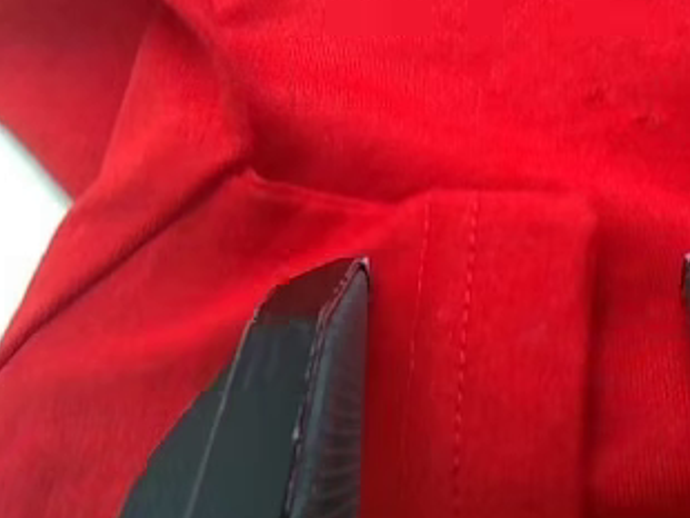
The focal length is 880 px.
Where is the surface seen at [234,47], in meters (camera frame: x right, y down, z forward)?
(-0.015, -0.028, 0.118)

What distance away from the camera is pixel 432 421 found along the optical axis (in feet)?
0.308

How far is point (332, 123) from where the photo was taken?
11.1cm

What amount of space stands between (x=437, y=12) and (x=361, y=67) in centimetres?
1.6

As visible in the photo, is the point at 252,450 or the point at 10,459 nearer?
the point at 252,450

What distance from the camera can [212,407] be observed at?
71mm

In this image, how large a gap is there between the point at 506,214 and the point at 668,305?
0.021 meters

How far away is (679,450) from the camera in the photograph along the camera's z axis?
9.1 cm

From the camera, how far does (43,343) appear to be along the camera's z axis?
0.355 feet

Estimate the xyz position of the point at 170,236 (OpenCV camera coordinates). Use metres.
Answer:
(-0.021, -0.003, 0.109)

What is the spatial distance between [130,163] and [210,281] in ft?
0.063

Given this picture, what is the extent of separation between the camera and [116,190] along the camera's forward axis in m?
0.112

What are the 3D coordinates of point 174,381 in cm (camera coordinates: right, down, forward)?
(-1.9, 1.4, 10.1)

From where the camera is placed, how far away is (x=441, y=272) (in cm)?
9.9

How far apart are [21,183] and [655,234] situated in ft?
0.319

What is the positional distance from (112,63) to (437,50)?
0.045m

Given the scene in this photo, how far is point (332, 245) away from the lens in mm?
106

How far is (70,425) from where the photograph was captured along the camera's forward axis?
10.1 centimetres

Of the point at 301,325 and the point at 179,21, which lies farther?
the point at 179,21

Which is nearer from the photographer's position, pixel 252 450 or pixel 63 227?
pixel 252 450
